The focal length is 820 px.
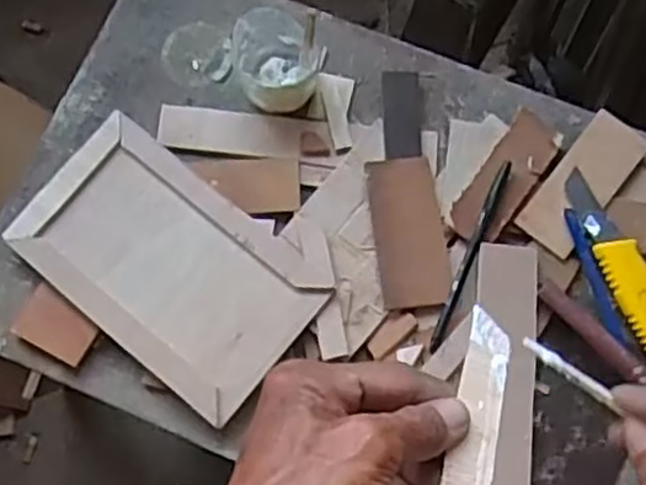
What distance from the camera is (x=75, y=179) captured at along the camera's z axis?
60.6 cm

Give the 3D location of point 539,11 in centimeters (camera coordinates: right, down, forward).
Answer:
(30.7, -32.7, 114.9)

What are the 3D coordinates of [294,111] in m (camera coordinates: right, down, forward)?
(-0.022, -0.102, 0.638)

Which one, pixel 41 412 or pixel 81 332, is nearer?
pixel 81 332

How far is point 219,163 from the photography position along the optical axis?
625 mm

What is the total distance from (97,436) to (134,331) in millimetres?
636

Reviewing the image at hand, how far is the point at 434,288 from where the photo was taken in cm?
58.0

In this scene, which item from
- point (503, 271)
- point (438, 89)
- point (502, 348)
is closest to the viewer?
point (502, 348)

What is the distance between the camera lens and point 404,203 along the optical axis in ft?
1.945

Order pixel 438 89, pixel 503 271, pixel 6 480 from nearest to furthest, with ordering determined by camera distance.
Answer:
1. pixel 503 271
2. pixel 438 89
3. pixel 6 480

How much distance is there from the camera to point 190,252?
1.960 feet

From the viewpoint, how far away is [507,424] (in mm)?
561

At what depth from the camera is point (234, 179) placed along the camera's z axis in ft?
2.032

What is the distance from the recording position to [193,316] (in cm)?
58.6

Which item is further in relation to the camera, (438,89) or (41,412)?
(41,412)

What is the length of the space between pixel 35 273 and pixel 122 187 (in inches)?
3.54

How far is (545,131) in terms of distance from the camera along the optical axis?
60.7cm

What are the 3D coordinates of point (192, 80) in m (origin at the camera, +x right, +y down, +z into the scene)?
(-0.104, -0.129, 0.651)

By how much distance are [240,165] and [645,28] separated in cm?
55.3

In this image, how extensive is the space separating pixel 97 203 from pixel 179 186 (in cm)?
6.2

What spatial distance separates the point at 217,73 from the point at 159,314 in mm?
199

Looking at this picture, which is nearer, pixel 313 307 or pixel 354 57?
pixel 313 307

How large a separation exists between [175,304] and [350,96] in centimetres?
20.9
